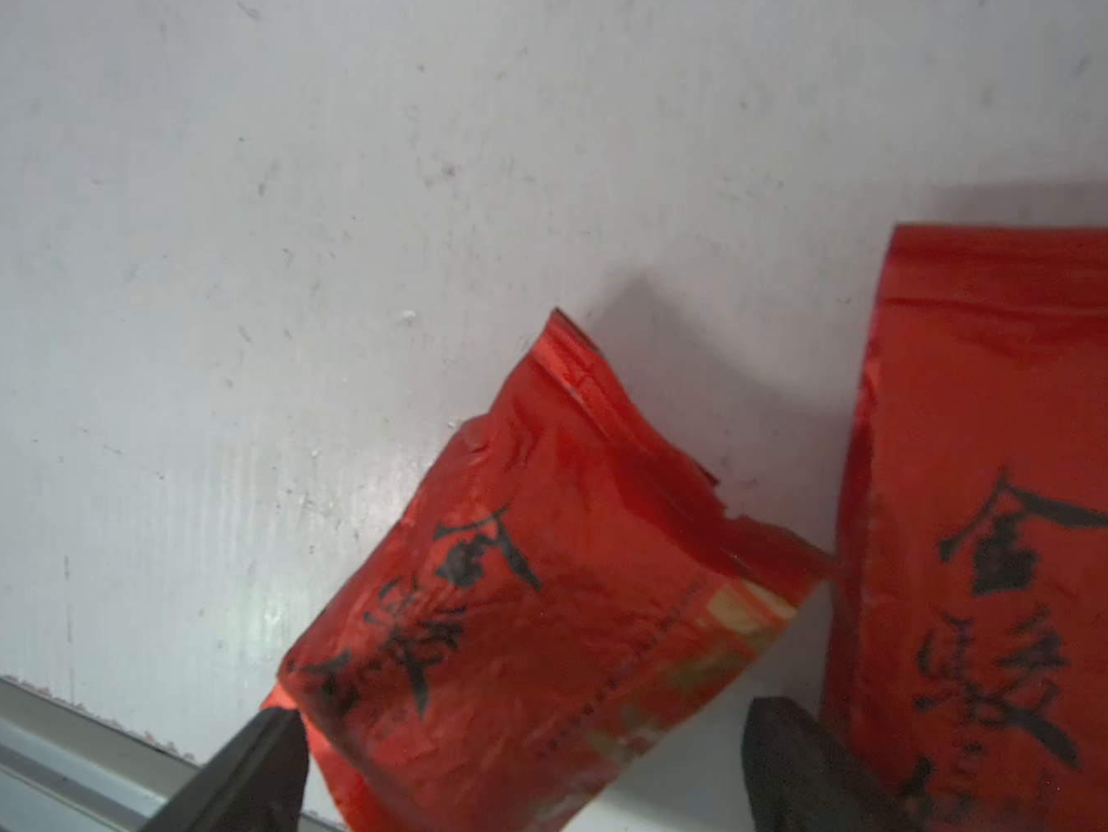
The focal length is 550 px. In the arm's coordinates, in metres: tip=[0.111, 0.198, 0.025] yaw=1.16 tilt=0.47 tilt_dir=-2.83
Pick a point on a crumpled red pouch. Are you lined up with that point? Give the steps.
Crumpled red pouch: pixel (532, 624)
Going straight down, the gripper lands at: (485, 719)
Gap right in the picture ≈ 0.011 m
Gap up in the picture ≈ 0.023 m
Picture right, in the arm's axes = (cos(yaw), sin(yaw)) = (cos(1.16), sin(1.16)) = (0.399, 0.917)
Picture up, in the arm's axes = (-sin(yaw), cos(yaw)) = (-0.917, 0.399)
Move = gap right × picture right + gap up × picture up = 0.011 × (0.399, 0.917) + 0.023 × (-0.917, 0.399) = (-0.017, 0.019) m
Target = tip + move = (0.111, 0.198) + (-0.017, 0.019) = (0.094, 0.217) m
Distance to move = √((-0.017)² + 0.019²) = 0.025 m
Lined up (within 0.02 m)? 0.025 ≥ 0.02, so no
